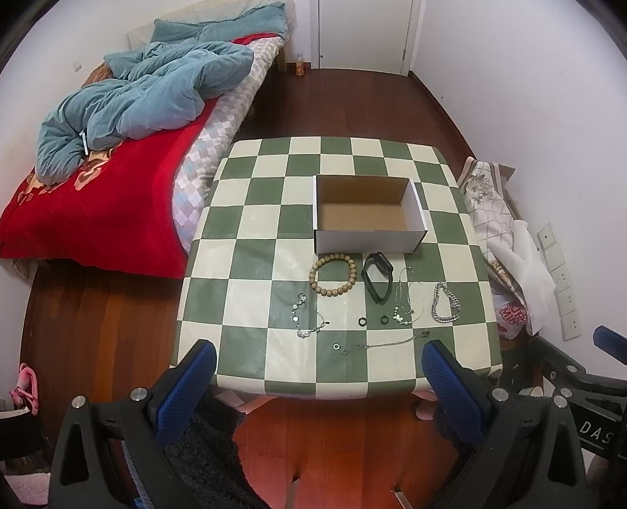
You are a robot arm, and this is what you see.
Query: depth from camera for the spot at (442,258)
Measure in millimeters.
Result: 422 mm
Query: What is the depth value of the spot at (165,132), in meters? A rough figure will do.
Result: 0.57 m
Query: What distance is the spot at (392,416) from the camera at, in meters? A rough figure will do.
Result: 0.64 m
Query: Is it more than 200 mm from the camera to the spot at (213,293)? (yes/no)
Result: yes
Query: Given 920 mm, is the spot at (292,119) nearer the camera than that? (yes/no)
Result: no
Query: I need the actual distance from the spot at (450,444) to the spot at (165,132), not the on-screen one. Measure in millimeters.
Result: 1351 mm
